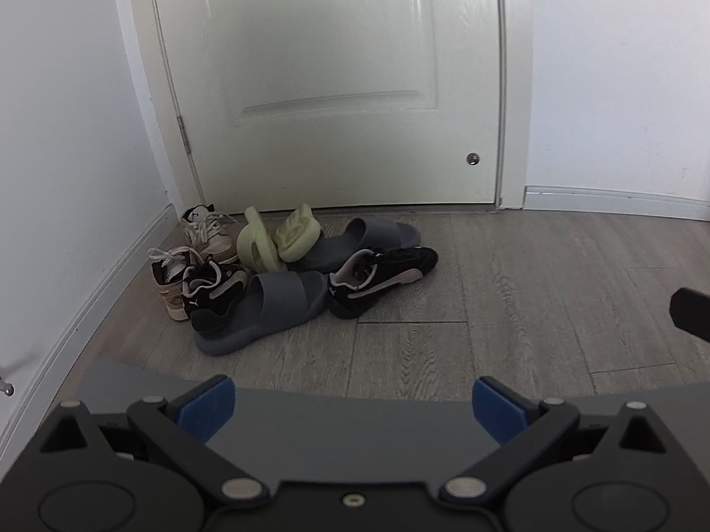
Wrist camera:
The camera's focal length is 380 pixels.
If this photo were printed on clear film and viewed from the front, would the beige sneaker near (202, 226) be on the left or right of the black sneaker near (373, 272)?
left
If the gripper is at the image centre, which way, right or left, must it move in the image to get away from the beige sneaker near (202, 226)?
right
